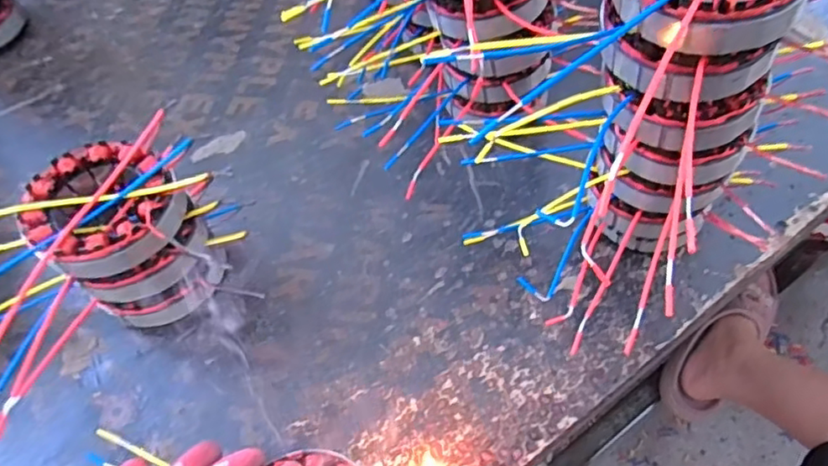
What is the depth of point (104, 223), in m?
0.365
